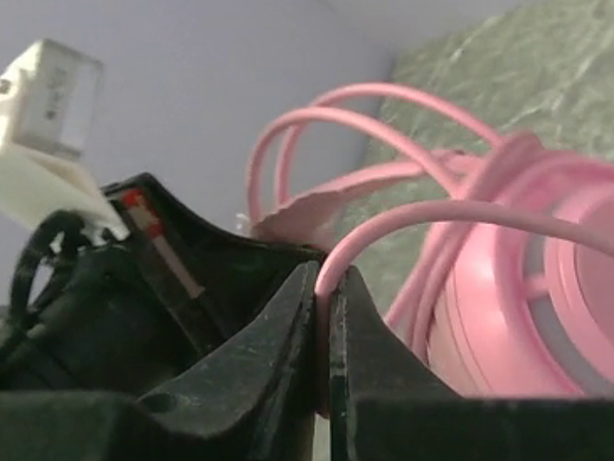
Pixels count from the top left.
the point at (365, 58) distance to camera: 94 centimetres
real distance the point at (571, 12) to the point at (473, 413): 74 centimetres
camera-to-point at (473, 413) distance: 3 centimetres
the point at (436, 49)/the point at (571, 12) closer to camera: the point at (571, 12)
